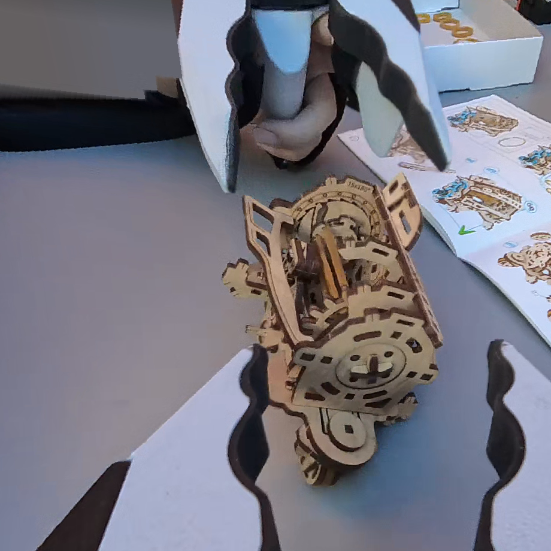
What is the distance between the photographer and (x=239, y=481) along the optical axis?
8.3cm

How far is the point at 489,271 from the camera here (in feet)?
0.81

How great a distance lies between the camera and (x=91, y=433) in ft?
0.70

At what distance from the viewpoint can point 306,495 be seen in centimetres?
17.5

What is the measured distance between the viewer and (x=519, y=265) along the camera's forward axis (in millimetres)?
245

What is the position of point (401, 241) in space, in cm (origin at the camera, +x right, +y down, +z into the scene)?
(4.6, -1.1, 17.6)

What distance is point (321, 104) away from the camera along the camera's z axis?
0.990 feet

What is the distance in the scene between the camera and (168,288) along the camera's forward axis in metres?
0.28

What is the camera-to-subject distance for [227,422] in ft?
0.33

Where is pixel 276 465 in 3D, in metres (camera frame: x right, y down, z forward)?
(0.000, 0.077, 0.187)

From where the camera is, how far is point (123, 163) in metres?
0.38
